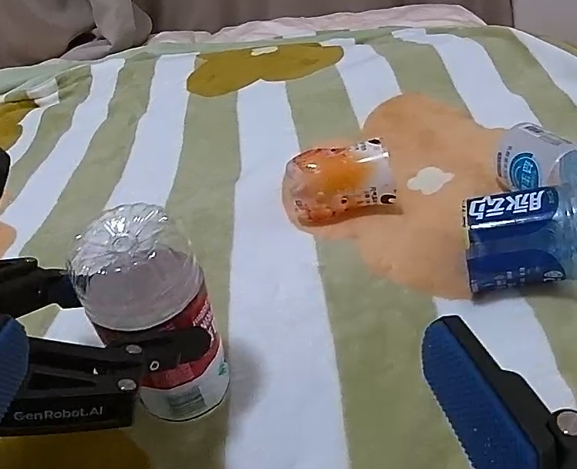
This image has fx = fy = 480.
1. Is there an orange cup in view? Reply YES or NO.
YES.
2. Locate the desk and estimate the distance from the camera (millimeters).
I can't spot any desk.
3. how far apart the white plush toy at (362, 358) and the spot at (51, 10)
I can't see the white plush toy here.
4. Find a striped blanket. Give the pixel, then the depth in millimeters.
(298, 431), 233 mm
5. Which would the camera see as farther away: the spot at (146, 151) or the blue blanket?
I can't find the blue blanket in this picture.
